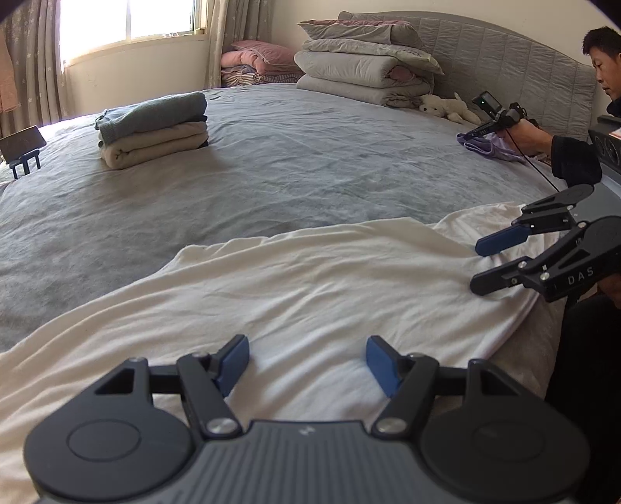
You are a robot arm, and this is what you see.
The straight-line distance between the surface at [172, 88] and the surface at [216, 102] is 63.3 inches.
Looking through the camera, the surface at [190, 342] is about 6.2 inches away.
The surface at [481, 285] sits 7.8 inches from the camera.
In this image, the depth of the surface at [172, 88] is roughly 76.8 inches.
